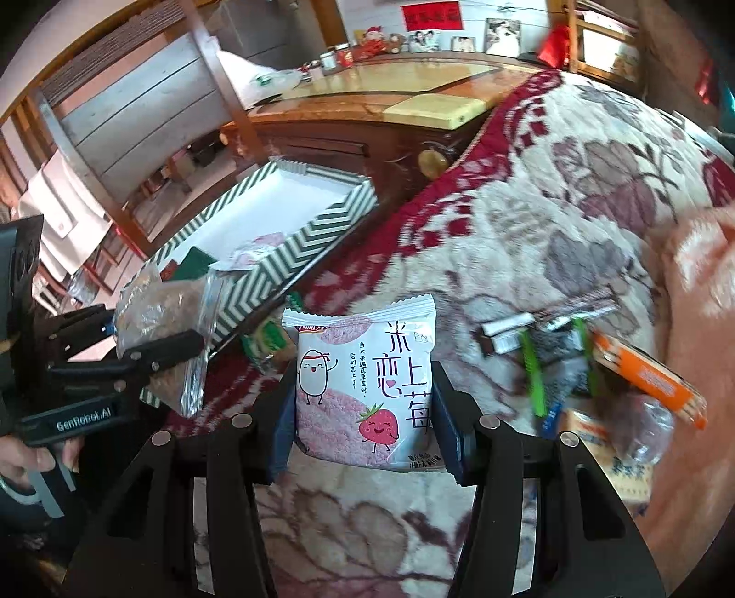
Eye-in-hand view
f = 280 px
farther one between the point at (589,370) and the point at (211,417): The point at (211,417).
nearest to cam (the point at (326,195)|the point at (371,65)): The point at (326,195).
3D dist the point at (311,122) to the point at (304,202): 53.0 cm.
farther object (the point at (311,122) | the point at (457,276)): The point at (311,122).
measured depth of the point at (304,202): 35.1 cm.
